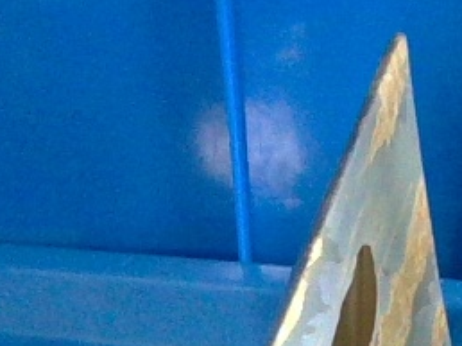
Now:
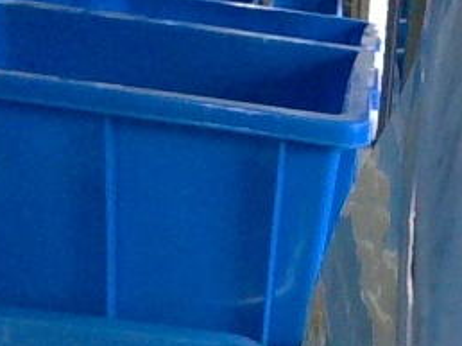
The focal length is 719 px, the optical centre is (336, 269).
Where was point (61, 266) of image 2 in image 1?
[148, 185]
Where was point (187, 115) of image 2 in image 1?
out of view
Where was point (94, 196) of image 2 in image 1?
[194, 65]
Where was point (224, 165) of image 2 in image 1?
out of view
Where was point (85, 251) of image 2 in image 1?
[186, 161]
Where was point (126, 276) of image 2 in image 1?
[263, 197]
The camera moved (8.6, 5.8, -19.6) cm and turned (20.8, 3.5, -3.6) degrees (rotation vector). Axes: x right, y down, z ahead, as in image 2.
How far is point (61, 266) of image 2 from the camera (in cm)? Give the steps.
Same point in image 1: (148, 185)
Lens distortion: small
With the camera's turn undone = (148, 185) rotated by (-20.8, -3.5, 3.6) degrees = (93, 437)
Shift in y = 437 - 266 = 171 px
Pixels from centre = 437 - 269 = 168 px
Depth = (focal length · move down - pixels from centre · move ahead) / shift = (719 · 5.8 - 168 · (-19.6)) / 171 = (4170.2 - (-3292.8)) / 171 = 7463 / 171 = 43.6 cm
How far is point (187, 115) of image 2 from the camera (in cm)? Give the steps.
Same point in image 1: out of view, so can't triangulate
Estimated depth ≈ 38.8 cm
